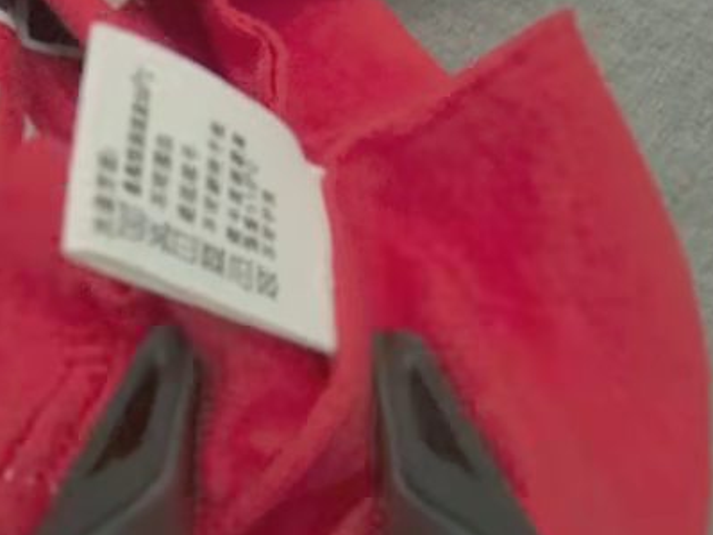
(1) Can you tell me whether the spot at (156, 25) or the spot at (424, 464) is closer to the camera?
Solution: spot at (424, 464)
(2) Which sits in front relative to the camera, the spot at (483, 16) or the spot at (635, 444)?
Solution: spot at (635, 444)
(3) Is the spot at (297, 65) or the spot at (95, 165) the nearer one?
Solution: spot at (95, 165)
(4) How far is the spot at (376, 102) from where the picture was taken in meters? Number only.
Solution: 0.131
